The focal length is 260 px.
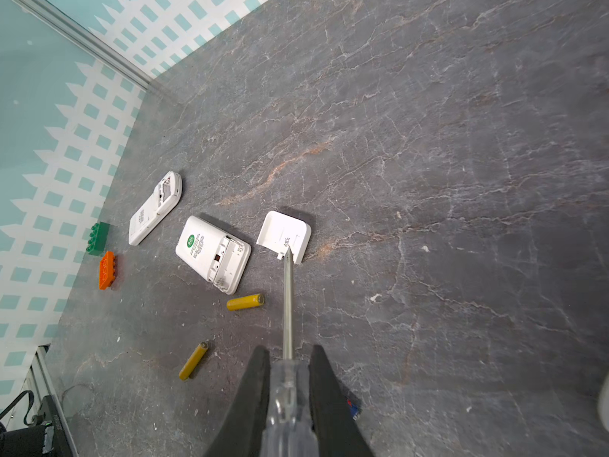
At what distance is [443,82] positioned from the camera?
20.4cm

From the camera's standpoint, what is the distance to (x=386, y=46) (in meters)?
0.24

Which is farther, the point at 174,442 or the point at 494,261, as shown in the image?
the point at 174,442

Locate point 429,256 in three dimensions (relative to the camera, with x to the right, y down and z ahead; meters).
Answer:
(0.083, 0.017, 0.178)

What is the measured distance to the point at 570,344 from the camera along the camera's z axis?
0.439ft

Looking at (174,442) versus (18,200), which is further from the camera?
(18,200)

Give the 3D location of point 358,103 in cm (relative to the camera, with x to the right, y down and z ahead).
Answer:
(5.1, -11.3, 24.6)

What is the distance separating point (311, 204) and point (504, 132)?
149 mm

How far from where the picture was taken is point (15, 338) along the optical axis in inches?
22.87

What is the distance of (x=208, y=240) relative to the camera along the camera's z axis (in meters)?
0.29

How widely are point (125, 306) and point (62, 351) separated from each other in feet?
0.87

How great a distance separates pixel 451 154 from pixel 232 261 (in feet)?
0.71

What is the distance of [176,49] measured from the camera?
0.61 m

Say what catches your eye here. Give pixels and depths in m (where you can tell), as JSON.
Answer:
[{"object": "screwdriver", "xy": [287, 301]}, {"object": "opened remote control", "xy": [213, 254], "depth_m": 0.283}, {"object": "white cover", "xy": [286, 235], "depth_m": 0.250}]

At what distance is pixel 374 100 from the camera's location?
0.24 meters

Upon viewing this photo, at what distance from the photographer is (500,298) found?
0.499 ft

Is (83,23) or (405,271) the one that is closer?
(405,271)

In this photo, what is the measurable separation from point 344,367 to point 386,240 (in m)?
0.09
